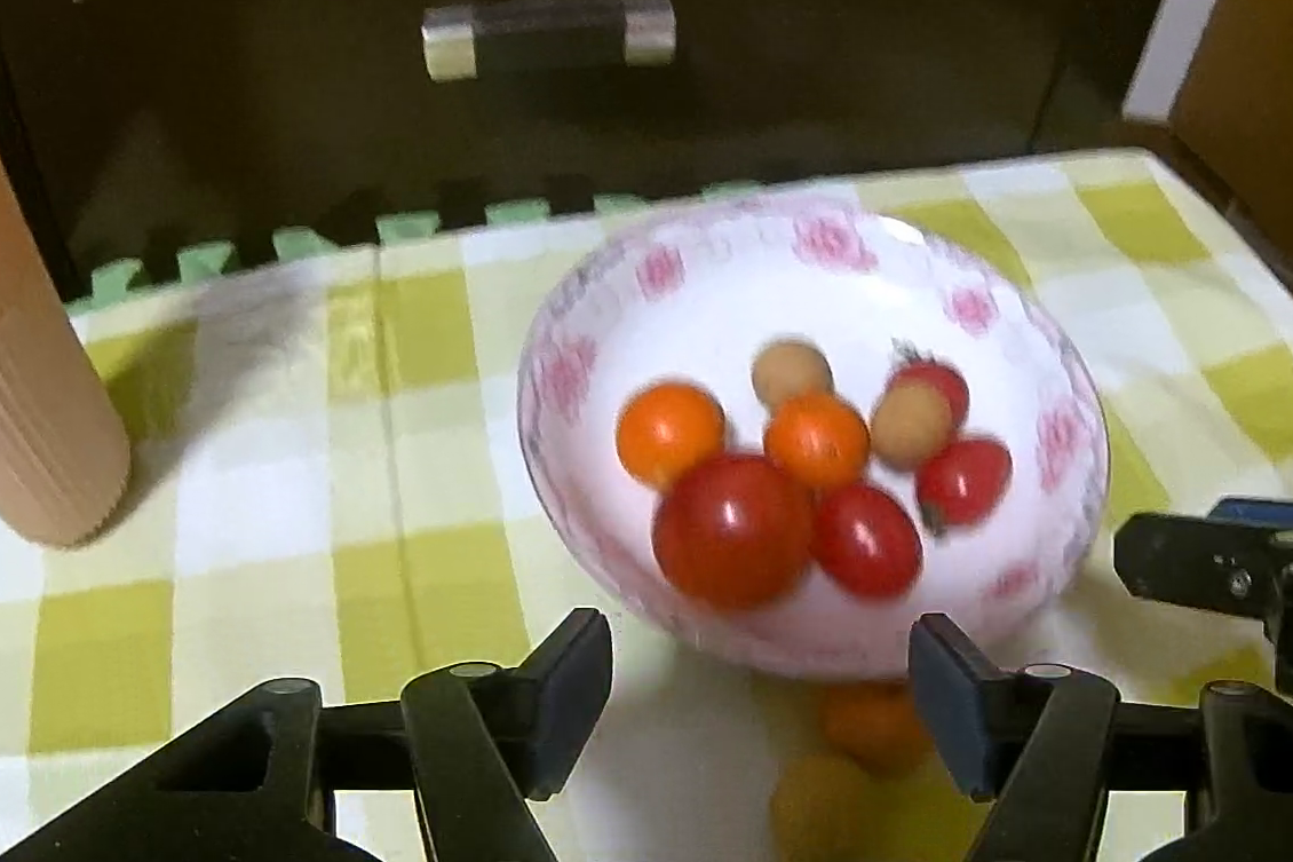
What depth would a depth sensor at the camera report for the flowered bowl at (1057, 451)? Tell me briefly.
Looks like 25.9 centimetres.

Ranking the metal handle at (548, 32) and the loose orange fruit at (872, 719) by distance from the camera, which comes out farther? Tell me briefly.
The farther one is the metal handle.

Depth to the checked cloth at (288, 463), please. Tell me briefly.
Roughly 24.4 centimetres.

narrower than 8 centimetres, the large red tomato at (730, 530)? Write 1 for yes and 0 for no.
1

